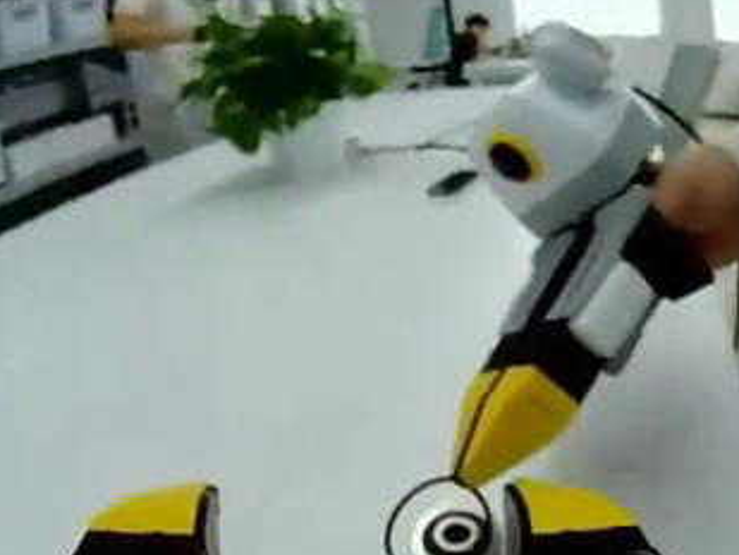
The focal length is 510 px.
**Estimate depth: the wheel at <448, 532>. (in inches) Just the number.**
8.1

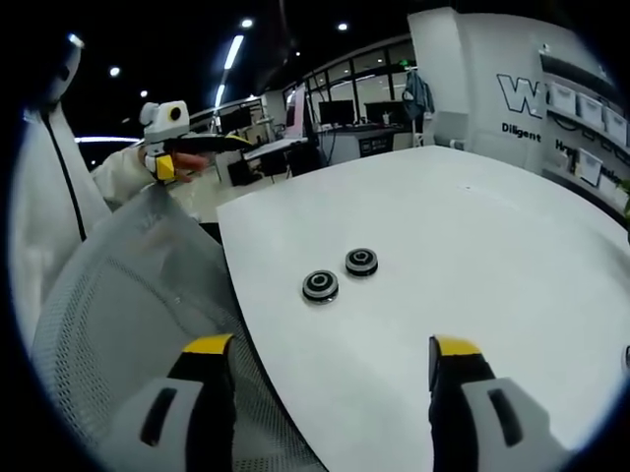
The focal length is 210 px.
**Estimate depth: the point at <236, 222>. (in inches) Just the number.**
18.7

